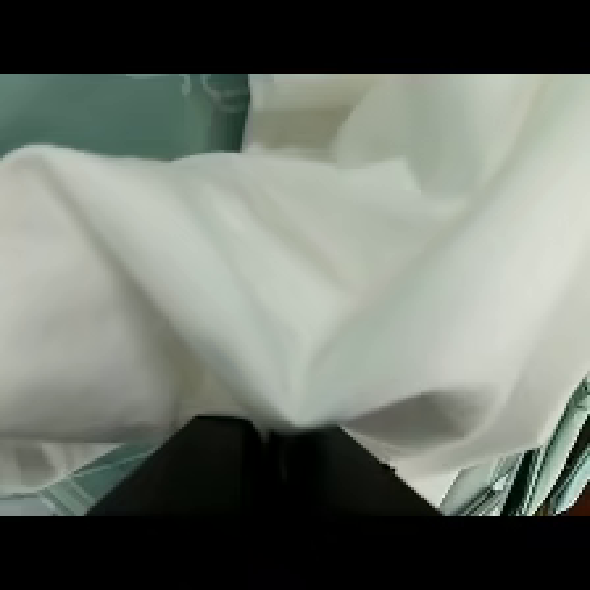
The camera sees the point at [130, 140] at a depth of 15.7 cm.
